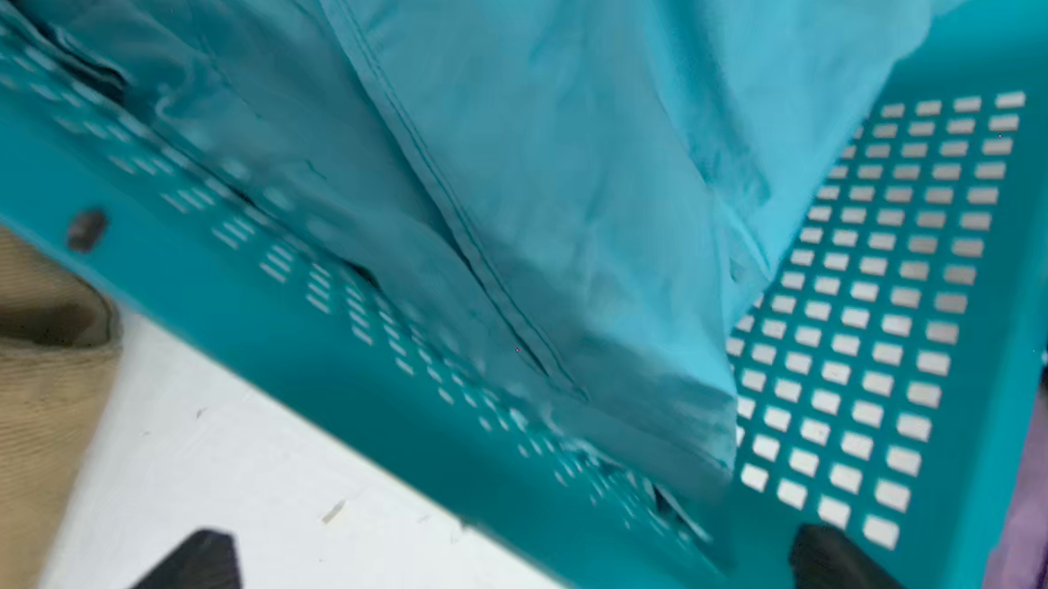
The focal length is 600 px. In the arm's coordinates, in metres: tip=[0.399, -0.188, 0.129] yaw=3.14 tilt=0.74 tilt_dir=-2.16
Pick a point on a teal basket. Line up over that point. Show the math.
Teal basket: pixel (890, 342)
Going straight down, the gripper lands at: (487, 523)
Gap right in the picture ≈ 0.149 m
Gap up in the picture ≈ 0.022 m
Picture right, in the arm's axes = (cos(yaw), sin(yaw)) = (cos(3.14), sin(3.14)) = (-1.000, 0.002)
Picture up, in the arm's axes = (-sin(yaw), cos(yaw)) = (-0.002, -1.000)
Move = gap right * picture right + gap up * picture up = 0.149 * (-1.000, 0.002) + 0.022 * (-0.002, -1.000) = (-0.149, -0.022) m
Target = tip + move = (0.399, -0.188) + (-0.149, -0.022) = (0.250, -0.210) m
Length of the move = sqrt((-0.149)^2 + (-0.022)^2) = 0.151 m
Lined up before moving (within 0.02 m)? 0.151 >= 0.02, so no
